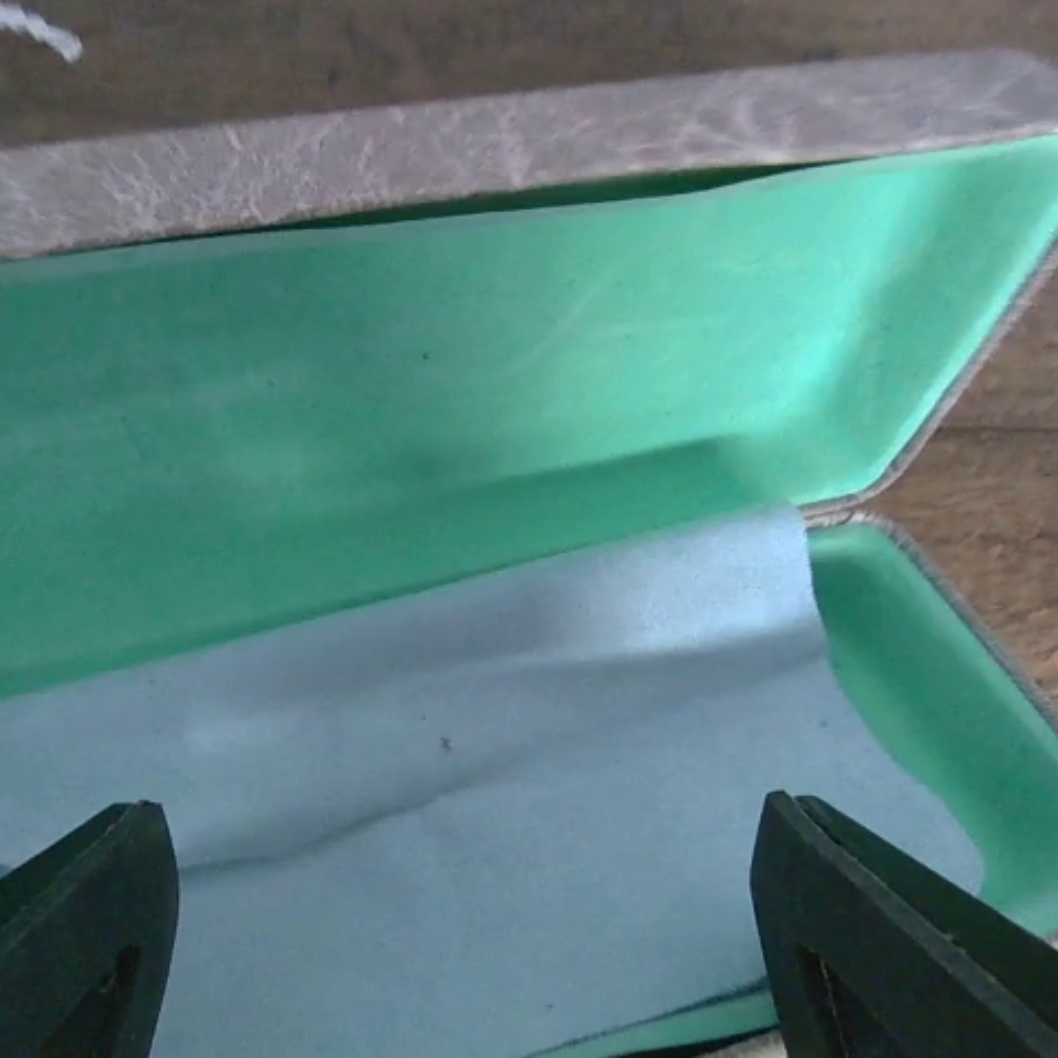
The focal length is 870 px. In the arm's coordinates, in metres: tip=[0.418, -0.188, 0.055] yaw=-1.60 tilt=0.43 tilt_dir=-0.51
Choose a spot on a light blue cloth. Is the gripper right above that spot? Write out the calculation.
Light blue cloth: pixel (463, 805)
Spot straight below the gripper: (431, 784)
Gap right in the picture ≈ 0.004 m
Gap up in the picture ≈ -0.003 m
Picture right, in the arm's axes = (cos(yaw), sin(yaw)) = (cos(-1.60), sin(-1.60)) = (-0.029, -1.000)
Picture up, in the arm's axes = (-sin(yaw), cos(yaw)) = (1.000, -0.029)
Move = gap right × picture right + gap up × picture up = 0.004 × (-0.029, -1.000) + (-0.003) × (1.000, -0.029) = (-0.003, -0.004) m
Target = tip + move = (0.418, -0.188) + (-0.003, -0.004) = (0.415, -0.192) m
Length of the move = √((-0.003)² + (-0.004)²) = 0.005 m
Lined up (within 0.02 m)? 0.005 < 0.02, so yes
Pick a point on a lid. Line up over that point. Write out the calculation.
Lid: pixel (51, 468)
Spot straight below the gripper: (431, 784)
Gap right in the picture ≈ -0.048 m
Gap up in the picture ≈ 0.043 m
Picture right, in the arm's axes = (cos(yaw), sin(yaw)) = (cos(-1.60), sin(-1.60)) = (-0.029, -1.000)
Picture up, in the arm's axes = (-sin(yaw), cos(yaw)) = (1.000, -0.029)
Move = gap right × picture right + gap up × picture up = -0.048 × (-0.029, -1.000) + 0.043 × (1.000, -0.029) = (0.044, 0.047) m
Target = tip + move = (0.418, -0.188) + (0.044, 0.047) = (0.462, -0.141) m
Length of the move = √(0.044² + 0.047²) = 0.064 m
Lined up before the move (within 0.02 m)? 0.064 ≥ 0.02, so no
